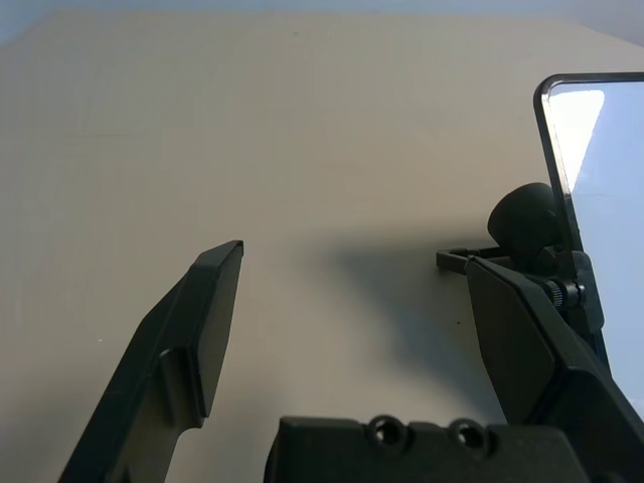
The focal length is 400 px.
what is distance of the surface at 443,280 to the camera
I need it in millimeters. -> Looks like 281 mm.
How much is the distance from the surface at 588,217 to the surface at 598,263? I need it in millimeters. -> Just about 23 mm.
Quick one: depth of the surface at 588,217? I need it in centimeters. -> The camera is 19.7 cm from the surface at 588,217.
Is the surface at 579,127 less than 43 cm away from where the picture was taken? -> yes
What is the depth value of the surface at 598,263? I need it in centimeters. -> The depth is 19.6 cm.
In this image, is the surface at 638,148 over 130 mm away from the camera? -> yes
